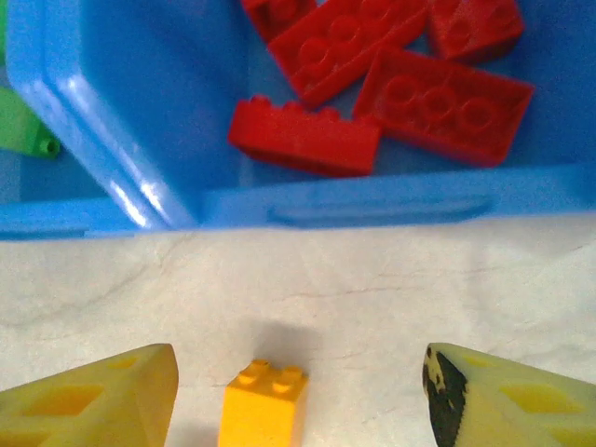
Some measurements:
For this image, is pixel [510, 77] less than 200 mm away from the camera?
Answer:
Yes.
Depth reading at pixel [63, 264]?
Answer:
219 mm.
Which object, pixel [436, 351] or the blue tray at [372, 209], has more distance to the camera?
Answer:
The blue tray at [372, 209].
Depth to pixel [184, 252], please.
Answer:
201 mm.
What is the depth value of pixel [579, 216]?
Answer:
158 mm.
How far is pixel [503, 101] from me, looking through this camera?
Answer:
146 mm.
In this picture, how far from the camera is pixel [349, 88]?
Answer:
175 mm.
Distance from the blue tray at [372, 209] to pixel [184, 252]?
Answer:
116 mm.
